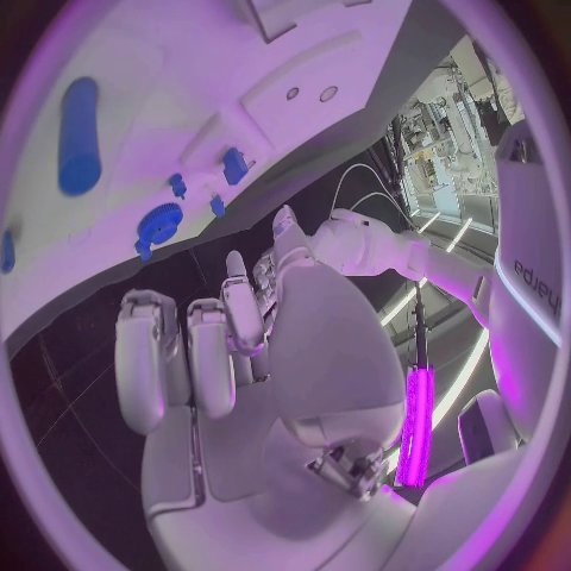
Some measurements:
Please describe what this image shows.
A wide-angle view shows a pale robotic hand and arm beside a white table holding several blue parts, including a toothed wheel and a cylindrical piece, with a cluttered area in the background.

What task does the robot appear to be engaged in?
The robot appears to be preparing to handle or assemble the blue parts on the table.

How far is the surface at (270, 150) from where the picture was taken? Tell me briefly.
Somewhere near 0.194m.

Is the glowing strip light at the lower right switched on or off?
Switched on

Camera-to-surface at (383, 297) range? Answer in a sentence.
I'd say 1.318m.

